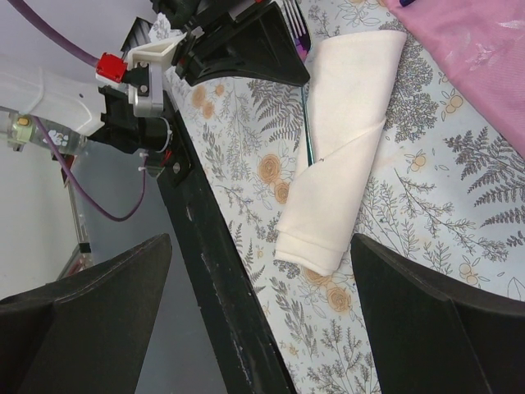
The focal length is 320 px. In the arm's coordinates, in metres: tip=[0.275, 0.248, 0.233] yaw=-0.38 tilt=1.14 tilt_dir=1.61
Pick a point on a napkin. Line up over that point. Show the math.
Napkin: pixel (354, 65)
Going straight down, the gripper lands at: (411, 238)
Error right in the picture: about -0.031 m
Error up in the picture: about 0.170 m
Picture right, in the arm's axes = (cos(yaw), sin(yaw)) = (cos(-0.38), sin(-0.38)) = (0.929, -0.371)
Picture up, in the arm's axes = (-sin(yaw), cos(yaw)) = (0.371, 0.929)
Move = error right * picture right + error up * picture up = -0.031 * (0.929, -0.371) + 0.170 * (0.371, 0.929) = (0.034, 0.169) m
Goal = tip + move = (0.275, 0.248) + (0.034, 0.169) = (0.309, 0.417) m
Length of the move = sqrt(0.034^2 + 0.169^2) = 0.172 m
Lined up to begin with (within 0.02 m)? 0.172 >= 0.02, so no
